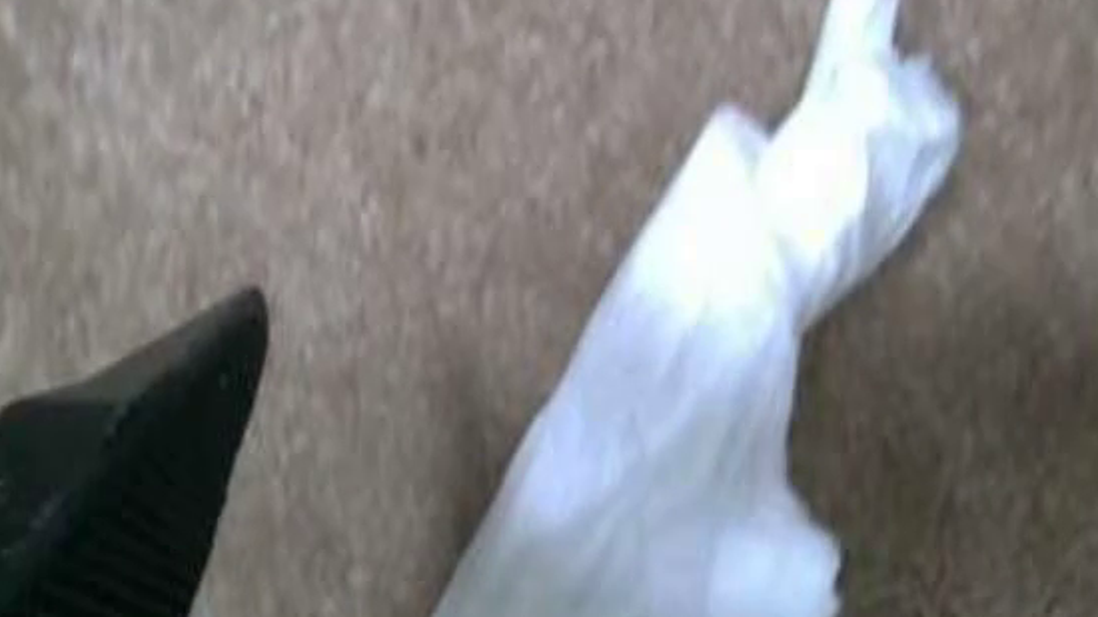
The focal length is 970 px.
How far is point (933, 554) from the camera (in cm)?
15.5
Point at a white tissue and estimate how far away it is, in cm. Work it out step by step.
Location: (643, 576)
Opposite edges: (539, 414), (835, 571)
Span in the image = sqrt((835 - 539)^2 + (571 - 414)^2) = 335 px
True span ≈ 5.0 cm
Distance from the camera = focal length * true span / span in the image = 970 * 5.0 / 335 = 14.5 cm
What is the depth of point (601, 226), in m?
0.165
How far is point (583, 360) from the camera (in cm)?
15.0
